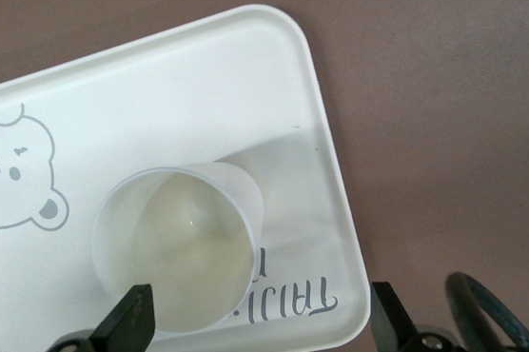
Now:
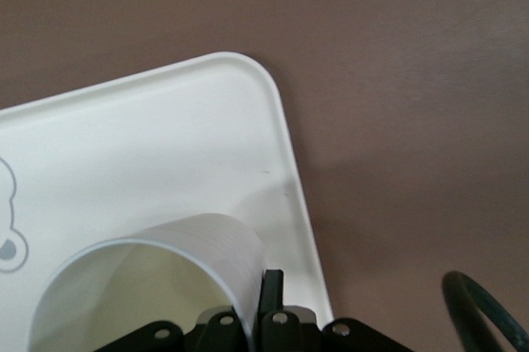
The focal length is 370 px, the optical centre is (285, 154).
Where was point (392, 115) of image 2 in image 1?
[424, 65]
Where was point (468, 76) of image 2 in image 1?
[505, 22]
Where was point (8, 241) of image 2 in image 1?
[49, 200]
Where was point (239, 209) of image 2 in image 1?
[270, 165]
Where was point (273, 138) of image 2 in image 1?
[303, 92]
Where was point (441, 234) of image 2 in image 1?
[475, 186]
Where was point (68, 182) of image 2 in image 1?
[102, 142]
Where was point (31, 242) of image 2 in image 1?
[71, 200]
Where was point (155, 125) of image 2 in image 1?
[185, 82]
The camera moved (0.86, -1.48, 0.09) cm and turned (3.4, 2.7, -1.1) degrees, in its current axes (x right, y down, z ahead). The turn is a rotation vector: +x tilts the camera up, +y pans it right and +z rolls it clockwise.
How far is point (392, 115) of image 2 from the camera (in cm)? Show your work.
Same point in image 1: (424, 65)
Lens distortion: small
With the camera's turn undone = (424, 65) rotated by (-3.4, -2.7, 1.1) degrees = (404, 92)
Shift in y = 92 − 115 = -23 px
Pixels from centre = 92 − 154 = -62 px
Depth = (focal length × move down − pixels from centre × move ahead) / shift = (370 × (-1.48) − (-62) × 0.09) / (-23) = (-547.6 − (-5.58)) / (-23) = -542.02 / (-23) = 23.6 cm
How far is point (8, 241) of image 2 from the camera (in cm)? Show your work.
Same point in image 1: (49, 200)
Lens distortion: small
With the camera's turn undone = (49, 200) rotated by (-3.4, -2.7, 1.1) degrees = (20, 219)
Shift in y = 219 − 241 = -22 px
Pixels from centre = 219 − 154 = 65 px
Depth = (focal length × move down − pixels from centre × move ahead) / shift = (370 × (-1.48) − 65 × 0.09) / (-22) = (-547.6 − 5.85) / (-22) = -553.45 / (-22) = 25.2 cm
